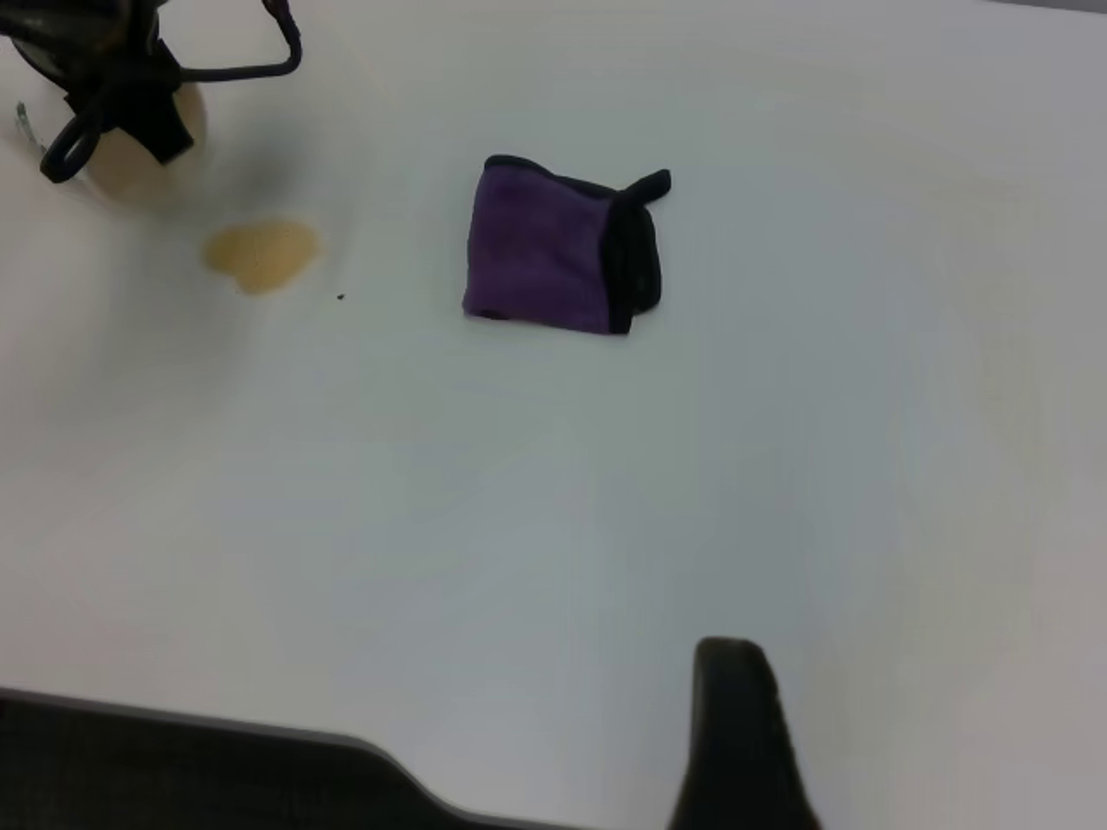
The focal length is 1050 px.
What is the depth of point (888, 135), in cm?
67.8
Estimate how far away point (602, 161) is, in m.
0.66
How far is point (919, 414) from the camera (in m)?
0.56
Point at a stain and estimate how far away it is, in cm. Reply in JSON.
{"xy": [263, 255], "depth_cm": 61.4}
